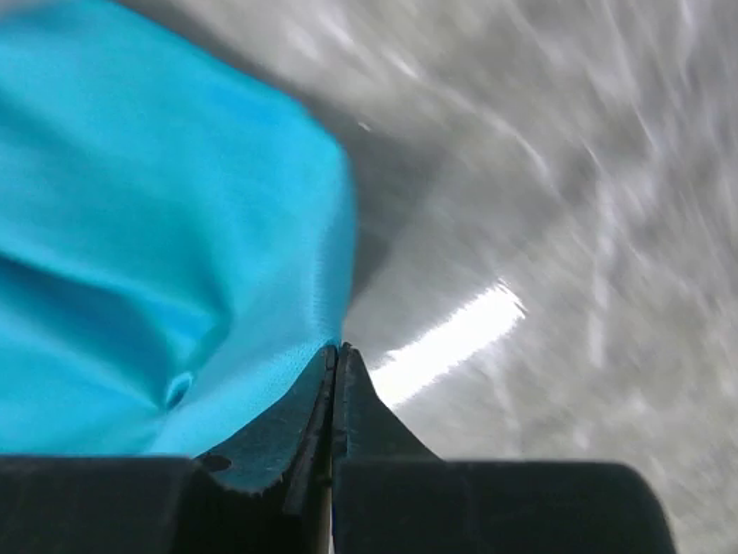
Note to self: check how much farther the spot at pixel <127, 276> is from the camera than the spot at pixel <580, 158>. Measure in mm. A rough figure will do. 53 millimeters.
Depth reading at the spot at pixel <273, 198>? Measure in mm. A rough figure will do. 253 millimeters.
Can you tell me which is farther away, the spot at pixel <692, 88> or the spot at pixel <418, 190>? The spot at pixel <418, 190>.
